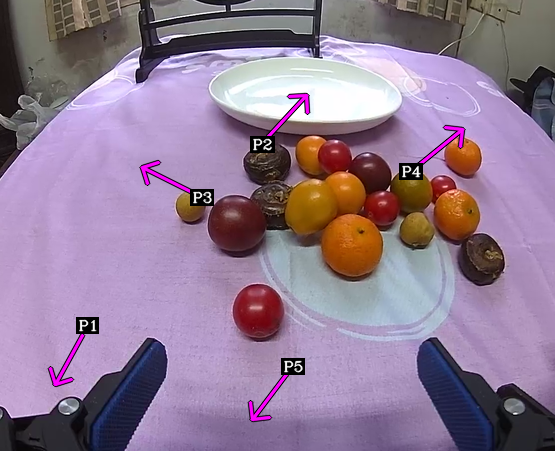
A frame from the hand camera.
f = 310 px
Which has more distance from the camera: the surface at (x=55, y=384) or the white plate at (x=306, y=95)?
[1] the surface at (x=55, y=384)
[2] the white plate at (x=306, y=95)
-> 2
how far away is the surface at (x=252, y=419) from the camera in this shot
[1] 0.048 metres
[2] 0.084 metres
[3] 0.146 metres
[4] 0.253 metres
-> 3
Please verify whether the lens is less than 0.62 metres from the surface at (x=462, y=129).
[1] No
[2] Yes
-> 2
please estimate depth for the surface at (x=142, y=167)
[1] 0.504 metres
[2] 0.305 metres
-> 2
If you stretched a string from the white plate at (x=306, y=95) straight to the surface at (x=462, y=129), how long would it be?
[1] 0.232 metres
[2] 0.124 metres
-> 1
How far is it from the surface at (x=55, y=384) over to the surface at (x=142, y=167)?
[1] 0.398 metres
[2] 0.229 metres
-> 2
